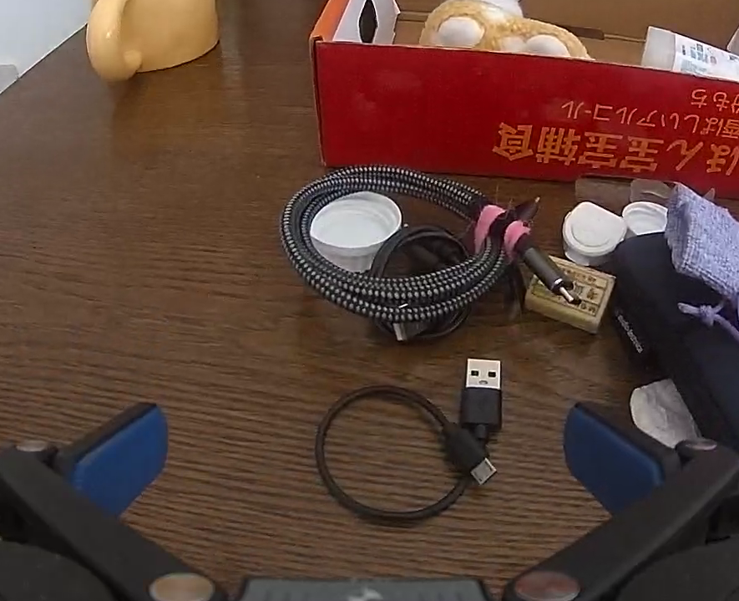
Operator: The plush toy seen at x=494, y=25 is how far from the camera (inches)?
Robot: 12.8
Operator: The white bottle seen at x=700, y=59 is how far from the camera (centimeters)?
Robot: 32.0
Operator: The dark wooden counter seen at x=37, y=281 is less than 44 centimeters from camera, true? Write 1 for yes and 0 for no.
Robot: 1
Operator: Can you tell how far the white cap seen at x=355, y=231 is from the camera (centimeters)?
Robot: 25.2
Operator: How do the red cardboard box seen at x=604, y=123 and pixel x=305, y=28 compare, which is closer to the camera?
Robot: red cardboard box seen at x=604, y=123
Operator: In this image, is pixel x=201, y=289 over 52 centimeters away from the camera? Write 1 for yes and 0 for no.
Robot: 0
